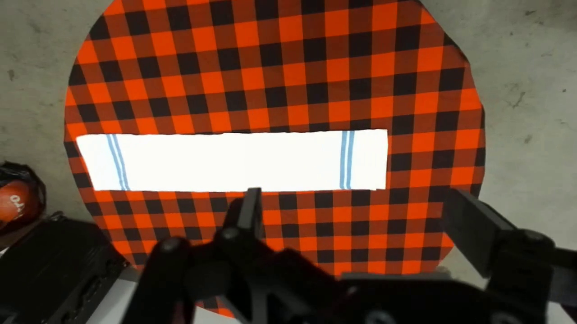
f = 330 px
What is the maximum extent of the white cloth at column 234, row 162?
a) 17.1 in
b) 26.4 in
b
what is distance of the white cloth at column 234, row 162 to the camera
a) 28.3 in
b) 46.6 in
a
